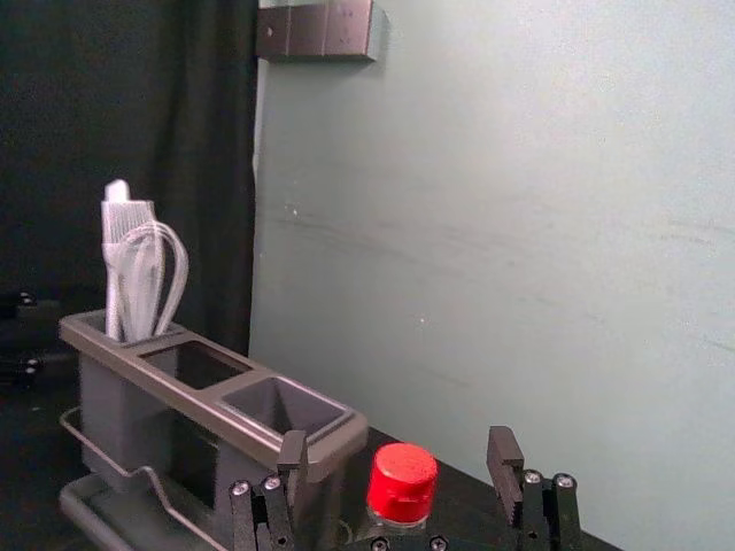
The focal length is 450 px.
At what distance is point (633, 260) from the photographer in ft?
2.048

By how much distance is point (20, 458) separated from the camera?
401 millimetres

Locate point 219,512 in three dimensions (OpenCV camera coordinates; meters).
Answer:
(-0.087, 0.140, 0.265)

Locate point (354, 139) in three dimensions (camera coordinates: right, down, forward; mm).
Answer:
(-23, -254, 838)

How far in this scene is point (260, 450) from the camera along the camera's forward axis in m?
0.224

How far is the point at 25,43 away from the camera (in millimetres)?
698

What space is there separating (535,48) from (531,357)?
466mm

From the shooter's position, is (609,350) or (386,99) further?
(386,99)

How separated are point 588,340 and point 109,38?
36.30 inches

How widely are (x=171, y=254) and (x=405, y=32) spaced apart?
2.052ft

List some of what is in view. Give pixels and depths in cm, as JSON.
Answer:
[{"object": "red cap", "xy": [402, 483], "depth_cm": 19.8}]

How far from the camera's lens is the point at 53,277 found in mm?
815

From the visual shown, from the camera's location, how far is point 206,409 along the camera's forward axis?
0.798 feet

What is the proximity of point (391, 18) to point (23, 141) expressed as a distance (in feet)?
2.100

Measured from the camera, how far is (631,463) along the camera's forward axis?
661 mm

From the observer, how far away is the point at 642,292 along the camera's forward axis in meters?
0.624

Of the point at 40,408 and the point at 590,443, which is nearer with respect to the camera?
the point at 40,408

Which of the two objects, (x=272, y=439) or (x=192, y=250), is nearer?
(x=272, y=439)
